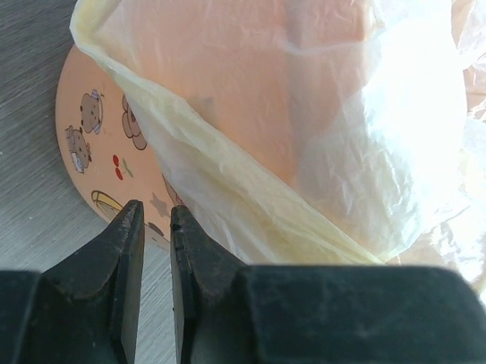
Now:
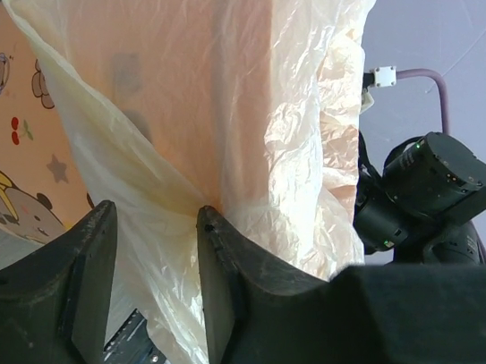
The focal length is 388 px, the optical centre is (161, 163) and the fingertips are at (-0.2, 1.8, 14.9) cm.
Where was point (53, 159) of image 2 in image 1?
[154, 197]
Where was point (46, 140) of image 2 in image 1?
[145, 180]
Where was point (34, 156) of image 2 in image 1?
[137, 191]
